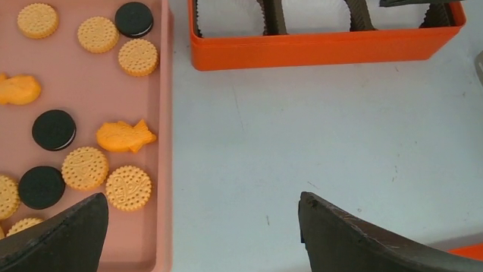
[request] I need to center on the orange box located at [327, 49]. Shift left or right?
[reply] right
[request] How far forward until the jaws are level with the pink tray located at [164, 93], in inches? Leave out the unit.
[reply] 8.2
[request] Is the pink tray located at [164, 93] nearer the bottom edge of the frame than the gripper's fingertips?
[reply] no
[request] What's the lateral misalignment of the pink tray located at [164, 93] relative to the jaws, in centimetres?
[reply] left 4.5
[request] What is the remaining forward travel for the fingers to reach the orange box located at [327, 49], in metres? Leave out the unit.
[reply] 0.264
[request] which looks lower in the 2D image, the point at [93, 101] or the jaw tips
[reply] the jaw tips
